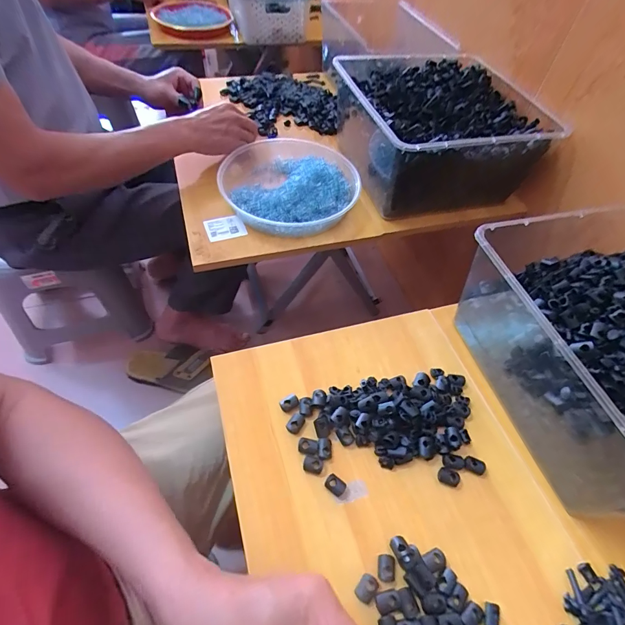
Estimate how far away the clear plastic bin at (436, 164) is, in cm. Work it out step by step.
Endpoints: (337, 134), (567, 134)
Actual size: about 41.0 cm
Apparent size = 567 - 337 = 230 px
Focal length: about 370 px
Depth = focal length * actual size / apparent size = 370 * 41.0 / 230 = 66.0 cm
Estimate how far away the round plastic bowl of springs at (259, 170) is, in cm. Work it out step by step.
Endpoints: (216, 185), (361, 185)
Actual size: about 24.1 cm
Apparent size = 361 - 216 = 145 px
Depth = focal length * actual size / apparent size = 370 * 24.1 / 145 = 61.5 cm
